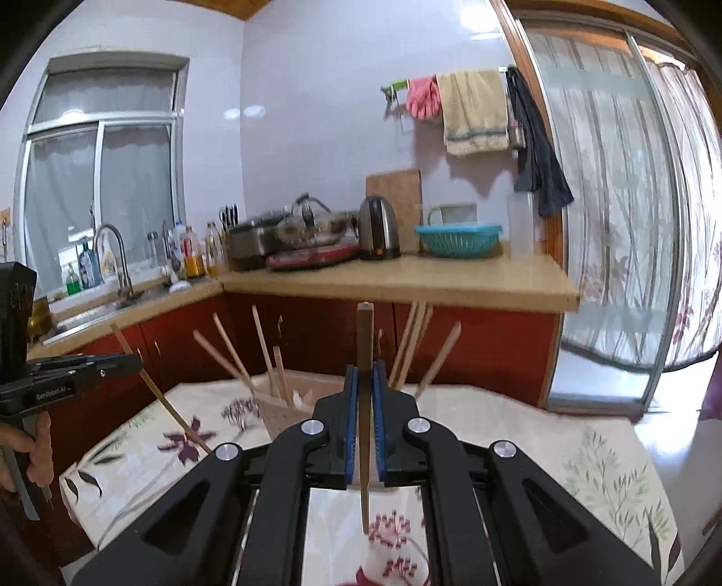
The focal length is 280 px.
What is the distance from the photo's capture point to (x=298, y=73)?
3.777 feet

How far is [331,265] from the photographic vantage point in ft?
3.115

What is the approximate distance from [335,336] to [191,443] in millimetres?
473

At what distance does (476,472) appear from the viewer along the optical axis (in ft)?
0.196

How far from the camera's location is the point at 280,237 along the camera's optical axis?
998 millimetres

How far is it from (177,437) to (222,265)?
91.8cm

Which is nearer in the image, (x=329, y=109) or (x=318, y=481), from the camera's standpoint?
(x=318, y=481)

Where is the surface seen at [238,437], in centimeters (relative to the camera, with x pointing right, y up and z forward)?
(-22.6, -24.0, 42.1)

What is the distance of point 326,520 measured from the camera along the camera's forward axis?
26.3 cm

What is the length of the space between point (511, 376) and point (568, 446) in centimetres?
24.8

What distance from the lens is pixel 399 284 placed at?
0.599 m

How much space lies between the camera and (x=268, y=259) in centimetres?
101.0

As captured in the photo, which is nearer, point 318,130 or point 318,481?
point 318,481

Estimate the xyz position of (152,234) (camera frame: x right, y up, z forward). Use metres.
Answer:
(-1.151, 0.379, 1.145)

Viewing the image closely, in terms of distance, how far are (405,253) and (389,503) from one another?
93.0 centimetres

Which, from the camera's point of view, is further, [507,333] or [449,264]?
[449,264]

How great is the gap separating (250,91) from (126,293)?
4.935 feet

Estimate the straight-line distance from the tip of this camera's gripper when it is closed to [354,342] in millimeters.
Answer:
609

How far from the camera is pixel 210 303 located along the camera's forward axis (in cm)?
95.2

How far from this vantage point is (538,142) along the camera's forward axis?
0.679 metres

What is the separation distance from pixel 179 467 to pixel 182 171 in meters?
1.570

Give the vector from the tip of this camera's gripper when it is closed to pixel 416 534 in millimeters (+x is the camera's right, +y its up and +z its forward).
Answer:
(60, -230, 103)

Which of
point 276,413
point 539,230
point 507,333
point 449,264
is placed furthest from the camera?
point 539,230

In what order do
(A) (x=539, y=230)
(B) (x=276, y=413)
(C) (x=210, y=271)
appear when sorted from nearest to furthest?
1. (B) (x=276, y=413)
2. (A) (x=539, y=230)
3. (C) (x=210, y=271)

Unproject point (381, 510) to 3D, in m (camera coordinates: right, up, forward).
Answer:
(0.023, -0.258, 0.275)

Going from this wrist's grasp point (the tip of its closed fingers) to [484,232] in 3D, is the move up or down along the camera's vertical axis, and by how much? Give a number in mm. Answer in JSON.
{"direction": "up", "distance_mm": 251}

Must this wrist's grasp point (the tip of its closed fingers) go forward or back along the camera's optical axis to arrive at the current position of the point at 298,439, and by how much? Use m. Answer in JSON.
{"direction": "back", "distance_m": 0.059}
